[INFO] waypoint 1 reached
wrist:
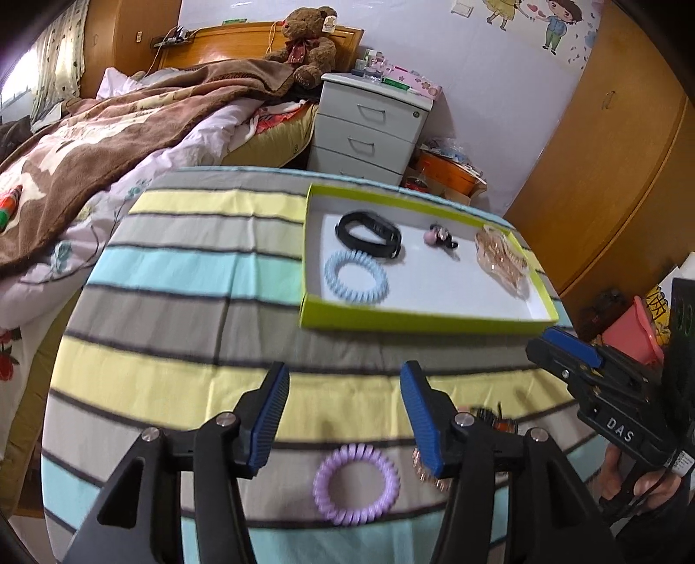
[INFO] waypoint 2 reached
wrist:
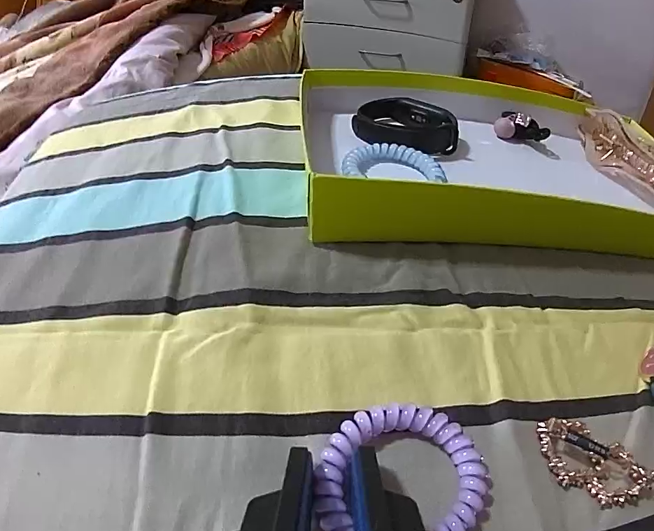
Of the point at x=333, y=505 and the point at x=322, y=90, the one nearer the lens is the point at x=333, y=505.
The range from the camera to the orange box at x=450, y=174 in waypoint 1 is 105.0 centimetres.
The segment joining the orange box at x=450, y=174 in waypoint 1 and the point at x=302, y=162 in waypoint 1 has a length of 66.0 centimetres.
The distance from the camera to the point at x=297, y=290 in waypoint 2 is 17.0 centimetres.
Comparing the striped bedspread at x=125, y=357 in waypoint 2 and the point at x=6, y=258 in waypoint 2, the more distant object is the point at x=6, y=258 in waypoint 2.
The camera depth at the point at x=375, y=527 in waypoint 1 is 11.8 centimetres.
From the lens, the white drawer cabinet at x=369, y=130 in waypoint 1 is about 82.7 centimetres away.
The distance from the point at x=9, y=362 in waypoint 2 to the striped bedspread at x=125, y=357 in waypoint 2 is 5.8 centimetres.
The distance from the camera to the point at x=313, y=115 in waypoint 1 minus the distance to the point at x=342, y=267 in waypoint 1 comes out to 61.6 centimetres.
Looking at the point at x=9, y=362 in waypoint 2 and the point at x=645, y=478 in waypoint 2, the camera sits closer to the point at x=645, y=478 in waypoint 2.
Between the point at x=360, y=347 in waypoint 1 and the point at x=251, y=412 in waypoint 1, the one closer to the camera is the point at x=251, y=412 in waypoint 1.
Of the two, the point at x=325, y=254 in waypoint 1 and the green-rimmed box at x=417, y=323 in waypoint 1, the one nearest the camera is the green-rimmed box at x=417, y=323 in waypoint 1.
